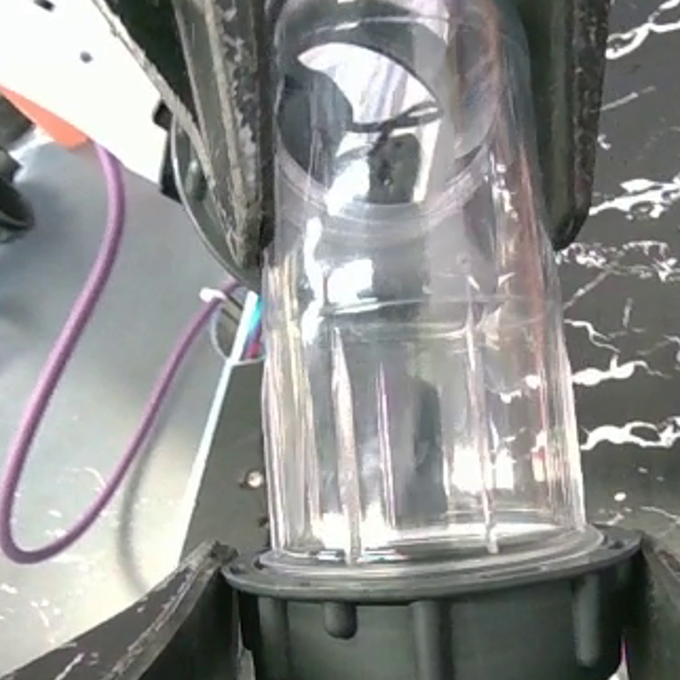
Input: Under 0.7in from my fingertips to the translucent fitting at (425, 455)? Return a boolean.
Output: False
